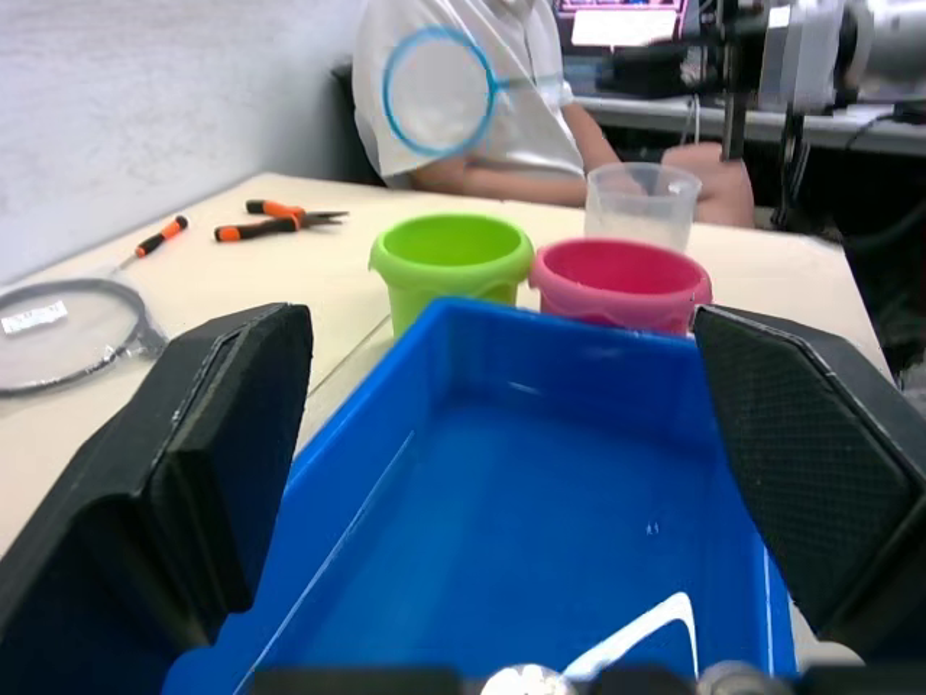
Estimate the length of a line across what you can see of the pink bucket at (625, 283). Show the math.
True size: about 10.8 cm
Endpoints: (532, 272), (711, 295)
Size in the image = sqrt((711 - 532)^2 + (295 - 272)^2) = 180 px
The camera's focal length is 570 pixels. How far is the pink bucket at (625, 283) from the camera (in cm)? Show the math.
Distance from the camera = focal length * true size / size in the image = 570 * 10.8 / 180 = 34.2 cm
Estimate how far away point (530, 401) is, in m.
0.36
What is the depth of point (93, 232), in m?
0.62
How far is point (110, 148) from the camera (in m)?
0.62
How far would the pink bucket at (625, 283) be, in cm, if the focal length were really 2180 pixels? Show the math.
Distance from the camera = focal length * true size / size in the image = 2180 * 10.8 / 180 = 130.8 cm
